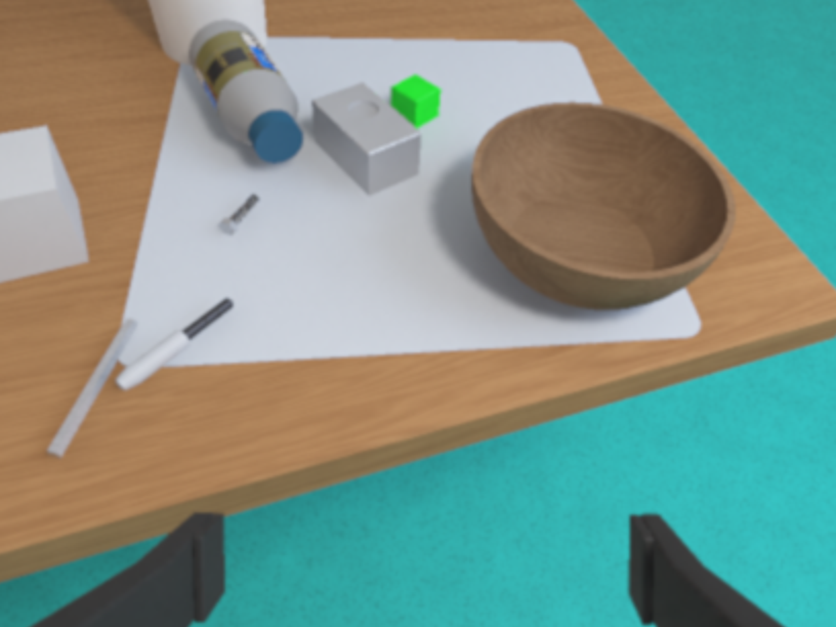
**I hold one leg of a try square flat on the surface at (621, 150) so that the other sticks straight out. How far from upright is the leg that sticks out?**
70°

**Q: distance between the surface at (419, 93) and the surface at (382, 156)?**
75 millimeters

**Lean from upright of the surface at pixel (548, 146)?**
22°

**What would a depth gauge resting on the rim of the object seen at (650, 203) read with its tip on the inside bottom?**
52 millimeters

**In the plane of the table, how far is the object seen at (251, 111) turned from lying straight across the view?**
63°

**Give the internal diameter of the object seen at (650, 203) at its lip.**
133 millimeters

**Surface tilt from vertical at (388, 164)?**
0°

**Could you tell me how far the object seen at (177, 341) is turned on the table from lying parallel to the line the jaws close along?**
54°

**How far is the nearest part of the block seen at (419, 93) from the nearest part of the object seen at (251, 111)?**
64 millimeters

